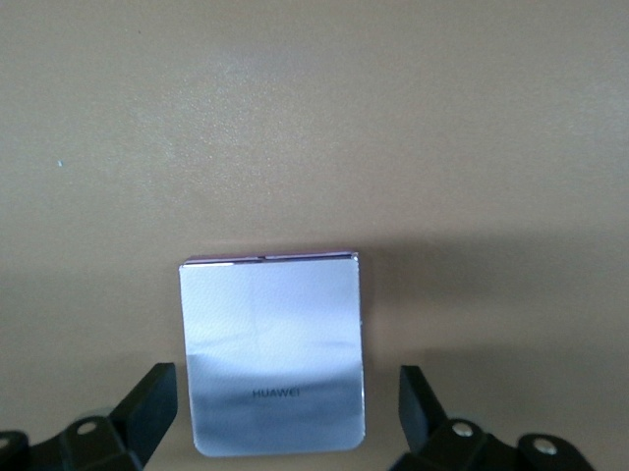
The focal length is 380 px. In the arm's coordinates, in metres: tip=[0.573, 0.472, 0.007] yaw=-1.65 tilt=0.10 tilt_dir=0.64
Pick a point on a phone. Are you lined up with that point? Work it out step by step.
Phone: at (272, 353)
Where the gripper would land: (291, 375)
Error right in the image ≈ -0.007 m
Error up in the image ≈ 0.011 m
Image right, in the arm's axes = (cos(yaw), sin(yaw)) = (cos(-1.65), sin(-1.65)) = (-0.079, -0.997)
Image up, in the arm's axes = (-sin(yaw), cos(yaw)) = (0.997, -0.079)
Move = error right × image right + error up × image up = -0.007 × (-0.079, -0.997) + 0.011 × (0.997, -0.079) = (0.012, 0.006) m
Target = tip + move = (0.573, 0.472) + (0.012, 0.006) = (0.585, 0.478) m
Distance to move = √(0.012² + 0.006²) = 0.013 m
Lined up (within 0.02 m)? 0.013 < 0.02, so yes
